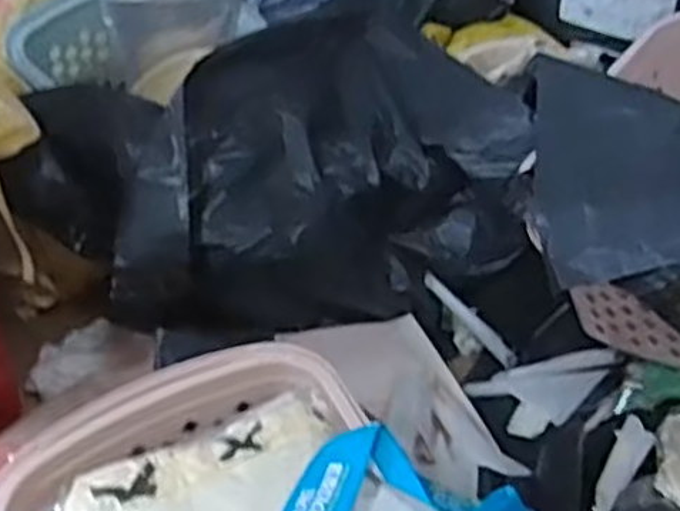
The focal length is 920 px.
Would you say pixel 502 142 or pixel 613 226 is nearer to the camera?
pixel 613 226

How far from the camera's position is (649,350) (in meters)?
0.99

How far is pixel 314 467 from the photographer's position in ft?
2.22

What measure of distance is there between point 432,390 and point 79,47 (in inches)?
24.74

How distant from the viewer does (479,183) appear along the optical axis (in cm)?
107.3

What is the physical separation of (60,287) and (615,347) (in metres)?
0.70

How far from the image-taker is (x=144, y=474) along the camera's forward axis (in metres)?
0.68

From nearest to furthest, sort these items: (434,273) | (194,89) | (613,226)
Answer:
(613,226) → (194,89) → (434,273)

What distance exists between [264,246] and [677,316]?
0.43 metres

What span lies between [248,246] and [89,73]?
0.41 m

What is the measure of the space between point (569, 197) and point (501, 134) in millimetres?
164

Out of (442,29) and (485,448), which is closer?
(485,448)

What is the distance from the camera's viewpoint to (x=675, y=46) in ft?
3.80

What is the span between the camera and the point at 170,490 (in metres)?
0.68

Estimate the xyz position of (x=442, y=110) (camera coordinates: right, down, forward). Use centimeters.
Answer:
(12.3, -17.3, 109.4)

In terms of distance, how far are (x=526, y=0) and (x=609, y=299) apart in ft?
1.63

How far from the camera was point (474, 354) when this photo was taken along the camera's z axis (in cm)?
110.9

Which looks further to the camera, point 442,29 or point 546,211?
point 442,29

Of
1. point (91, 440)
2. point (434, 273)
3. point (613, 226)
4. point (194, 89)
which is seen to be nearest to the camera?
point (91, 440)

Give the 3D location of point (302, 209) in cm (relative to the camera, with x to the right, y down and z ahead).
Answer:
(-4.0, -5.0, 100.6)

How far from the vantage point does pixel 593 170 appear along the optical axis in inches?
36.36

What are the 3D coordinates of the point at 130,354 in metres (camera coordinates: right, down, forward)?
(-0.251, 0.119, 1.127)

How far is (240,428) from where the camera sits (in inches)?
28.76
